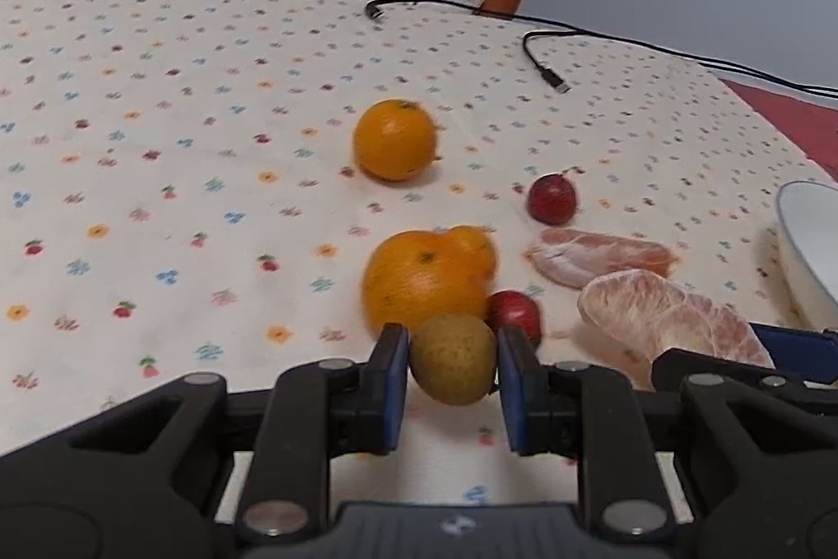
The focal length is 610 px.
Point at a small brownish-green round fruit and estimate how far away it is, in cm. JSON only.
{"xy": [453, 358], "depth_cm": 14.9}
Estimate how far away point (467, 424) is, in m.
0.186
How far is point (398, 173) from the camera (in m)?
0.277
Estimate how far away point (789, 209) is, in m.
0.329
